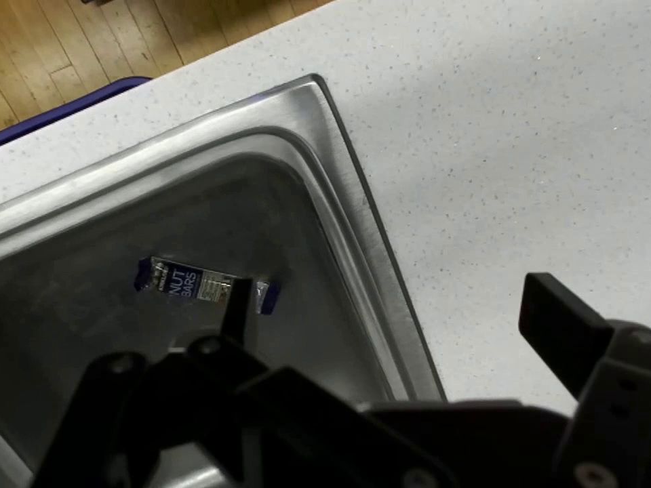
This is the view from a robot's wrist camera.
Query: Out of the spot at (307,89) and the spot at (300,268), which is closer in?
Result: The spot at (307,89).
Query: Of the spot at (68,223) and the spot at (614,299), which is a longer way from the camera?
Result: The spot at (614,299).
Query: Measure the straight-line distance from the spot at (300,268) to the spot at (34,40). In centimeters, please.
Result: Approx. 94.5 centimetres.
Query: distance the spot at (105,343) and the spot at (614,299)
In centimeters, please.
Result: Approx. 56.3 centimetres.
Query: The spot at (34,40) nearer to the lens than the spot at (105,343)?
Result: No.
Query: Camera-to-spot at (91,173) range? In centimeters, please.
Result: Approx. 38.5 centimetres.
Query: I want to know how far the spot at (307,89) is from the spot at (91,173). In centimeters, please.
Result: Approx. 18.5 centimetres.
